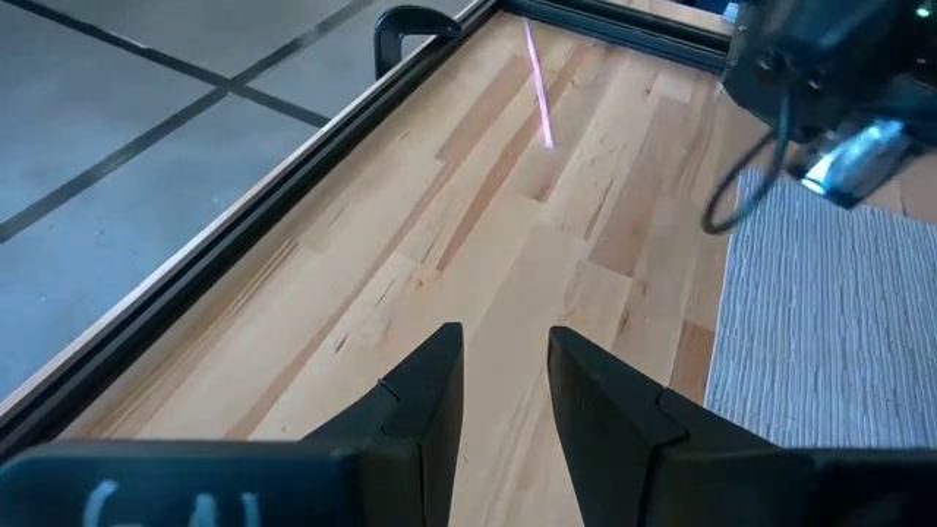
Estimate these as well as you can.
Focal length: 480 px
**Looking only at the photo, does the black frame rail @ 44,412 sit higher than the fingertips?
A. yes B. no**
B

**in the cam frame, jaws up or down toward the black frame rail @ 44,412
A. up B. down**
B

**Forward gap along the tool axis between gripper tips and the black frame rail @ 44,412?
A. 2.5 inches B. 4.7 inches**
B

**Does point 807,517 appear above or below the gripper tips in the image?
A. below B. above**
A

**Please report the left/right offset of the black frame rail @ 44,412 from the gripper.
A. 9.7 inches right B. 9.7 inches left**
B

